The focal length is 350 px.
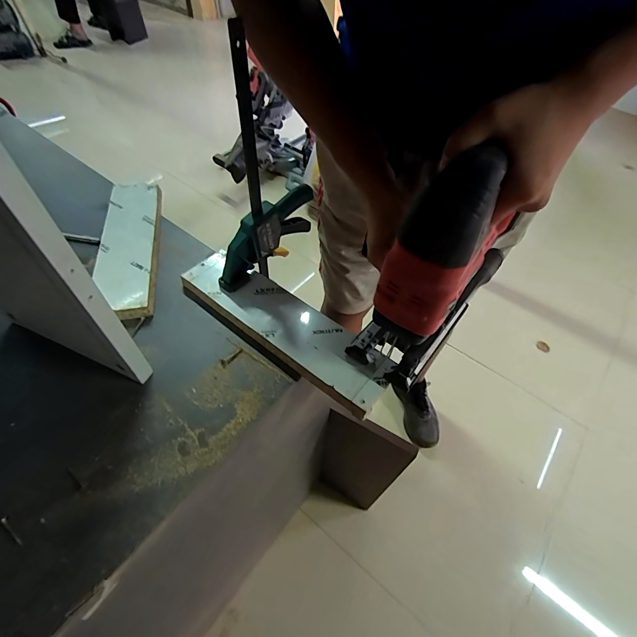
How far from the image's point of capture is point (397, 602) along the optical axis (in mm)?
986

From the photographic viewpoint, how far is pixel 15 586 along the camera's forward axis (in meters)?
0.28

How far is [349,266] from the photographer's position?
652mm

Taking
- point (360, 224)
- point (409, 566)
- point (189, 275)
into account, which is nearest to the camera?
point (189, 275)

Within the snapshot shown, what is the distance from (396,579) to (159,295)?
3.477ft

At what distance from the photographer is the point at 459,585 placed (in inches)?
39.85

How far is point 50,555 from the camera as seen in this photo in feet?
0.97

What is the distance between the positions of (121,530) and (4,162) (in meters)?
0.29

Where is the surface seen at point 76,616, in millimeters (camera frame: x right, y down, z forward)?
(-191, 235, 277)

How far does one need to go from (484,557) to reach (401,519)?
25.5cm

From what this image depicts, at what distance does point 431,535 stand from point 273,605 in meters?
0.51

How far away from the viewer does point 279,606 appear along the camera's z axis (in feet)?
3.10

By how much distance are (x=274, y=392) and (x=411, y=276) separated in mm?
195

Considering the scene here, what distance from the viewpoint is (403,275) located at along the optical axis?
30.2 cm

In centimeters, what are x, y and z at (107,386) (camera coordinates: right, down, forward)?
(-23.1, 7.4, 38.5)

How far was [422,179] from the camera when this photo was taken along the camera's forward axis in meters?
0.50

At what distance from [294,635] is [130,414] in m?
0.92

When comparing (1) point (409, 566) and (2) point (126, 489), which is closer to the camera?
(2) point (126, 489)

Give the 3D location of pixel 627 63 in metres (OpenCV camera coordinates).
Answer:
(0.233, -0.192, 0.265)

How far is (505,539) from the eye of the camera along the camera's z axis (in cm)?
108.9

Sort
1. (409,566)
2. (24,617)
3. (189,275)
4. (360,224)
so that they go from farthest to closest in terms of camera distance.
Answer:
(409,566) > (360,224) > (189,275) > (24,617)

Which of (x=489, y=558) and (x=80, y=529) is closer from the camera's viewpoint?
(x=80, y=529)
